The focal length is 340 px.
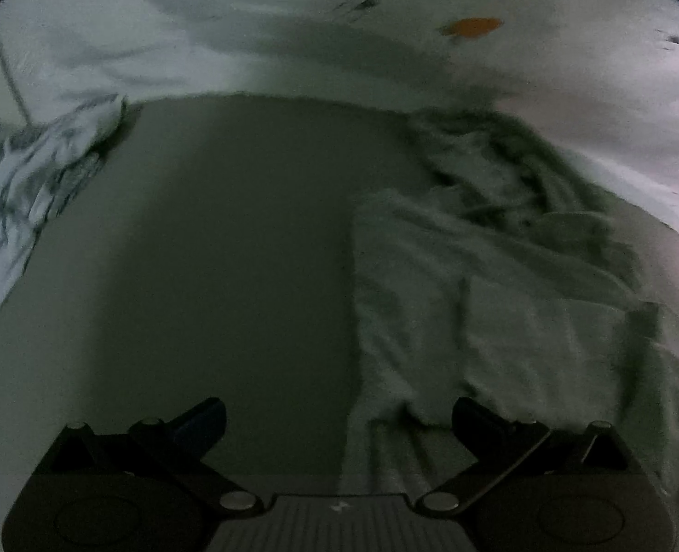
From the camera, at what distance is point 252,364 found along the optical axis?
19.0 cm

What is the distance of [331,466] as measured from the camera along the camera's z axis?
6.23 inches

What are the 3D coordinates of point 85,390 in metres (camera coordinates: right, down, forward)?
(-0.166, 0.069, 0.167)

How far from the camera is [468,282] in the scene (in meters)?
0.202

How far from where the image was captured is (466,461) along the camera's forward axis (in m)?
0.152

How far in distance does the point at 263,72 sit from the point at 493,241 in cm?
37.3

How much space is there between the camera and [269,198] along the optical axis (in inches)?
11.03

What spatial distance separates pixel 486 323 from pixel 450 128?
0.268 meters

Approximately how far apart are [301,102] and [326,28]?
10.8 cm

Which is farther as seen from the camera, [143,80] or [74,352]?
[143,80]

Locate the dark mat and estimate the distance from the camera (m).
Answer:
[229, 270], 0.231 m

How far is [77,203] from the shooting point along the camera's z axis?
10.79 inches

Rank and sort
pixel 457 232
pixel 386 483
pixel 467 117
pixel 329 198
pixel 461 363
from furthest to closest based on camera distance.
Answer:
pixel 467 117 > pixel 329 198 > pixel 457 232 > pixel 461 363 > pixel 386 483

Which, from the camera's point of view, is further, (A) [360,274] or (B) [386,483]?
(A) [360,274]

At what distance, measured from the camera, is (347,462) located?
6.23 inches

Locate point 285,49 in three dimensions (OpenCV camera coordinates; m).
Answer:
(-0.070, -0.296, 0.368)

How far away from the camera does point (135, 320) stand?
0.660 feet

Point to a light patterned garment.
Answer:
(31,182)

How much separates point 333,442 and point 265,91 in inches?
17.36

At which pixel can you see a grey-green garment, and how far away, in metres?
(500, 307), 0.197 metres
